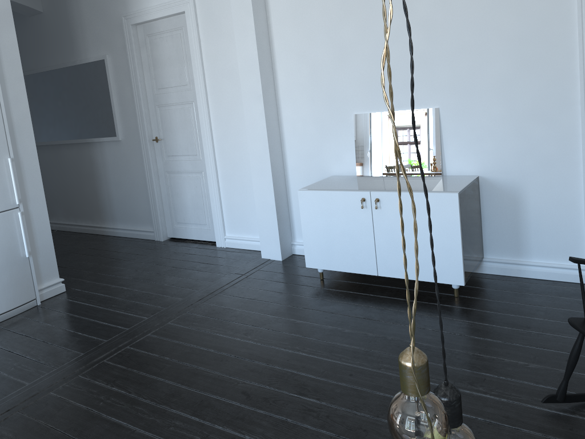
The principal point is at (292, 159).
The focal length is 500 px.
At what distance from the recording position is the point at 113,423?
7.91 feet

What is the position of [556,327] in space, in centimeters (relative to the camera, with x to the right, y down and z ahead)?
(148, 95, 283)

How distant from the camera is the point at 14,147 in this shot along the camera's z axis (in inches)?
157

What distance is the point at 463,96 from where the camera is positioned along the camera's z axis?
3583 millimetres

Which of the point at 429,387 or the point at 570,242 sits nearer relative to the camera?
the point at 429,387

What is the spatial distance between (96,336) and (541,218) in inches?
123

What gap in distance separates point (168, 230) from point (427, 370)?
5276 millimetres

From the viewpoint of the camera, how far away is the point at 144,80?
213 inches

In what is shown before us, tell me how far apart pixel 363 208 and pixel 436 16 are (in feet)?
4.80

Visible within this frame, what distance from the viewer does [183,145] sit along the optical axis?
526 cm

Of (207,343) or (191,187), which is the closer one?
(207,343)

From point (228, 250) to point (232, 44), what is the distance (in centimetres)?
198

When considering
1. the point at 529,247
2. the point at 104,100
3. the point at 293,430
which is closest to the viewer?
the point at 293,430

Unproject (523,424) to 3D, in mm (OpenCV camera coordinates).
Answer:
(958, 1103, 2091)

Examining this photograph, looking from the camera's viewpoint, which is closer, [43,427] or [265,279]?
[43,427]

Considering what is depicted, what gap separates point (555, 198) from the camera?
11.1 ft

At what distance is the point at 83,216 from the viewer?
6362 millimetres

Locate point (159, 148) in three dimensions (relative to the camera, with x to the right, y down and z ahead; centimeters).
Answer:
(-145, -12, 547)

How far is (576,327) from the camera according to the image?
2.07 m

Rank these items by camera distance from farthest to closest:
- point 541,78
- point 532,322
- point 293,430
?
point 541,78 > point 532,322 > point 293,430

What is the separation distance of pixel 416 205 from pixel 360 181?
3.80m

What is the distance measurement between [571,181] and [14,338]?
3912mm

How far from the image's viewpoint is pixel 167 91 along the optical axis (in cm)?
526
